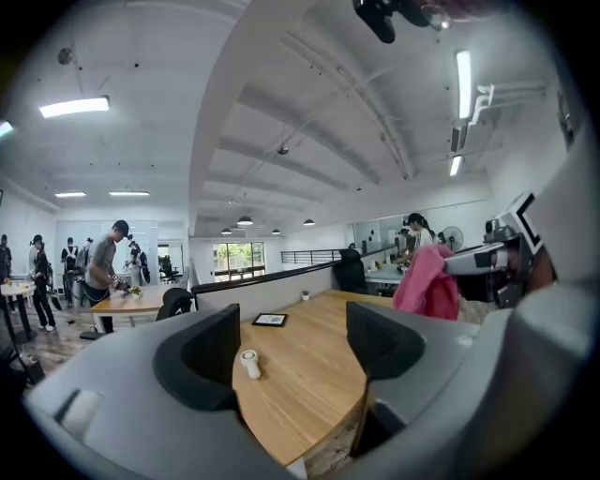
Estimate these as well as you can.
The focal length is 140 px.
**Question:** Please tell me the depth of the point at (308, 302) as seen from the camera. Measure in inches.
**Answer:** 45.1 in

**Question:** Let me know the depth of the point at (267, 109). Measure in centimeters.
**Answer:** 190.2 cm

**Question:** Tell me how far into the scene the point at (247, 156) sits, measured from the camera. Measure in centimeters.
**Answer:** 311.1 cm

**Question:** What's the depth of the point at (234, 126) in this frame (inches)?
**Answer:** 90.9 in

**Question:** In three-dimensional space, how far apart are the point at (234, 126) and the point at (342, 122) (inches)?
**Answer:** 87.0 in

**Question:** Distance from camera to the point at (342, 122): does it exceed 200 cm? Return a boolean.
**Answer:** true

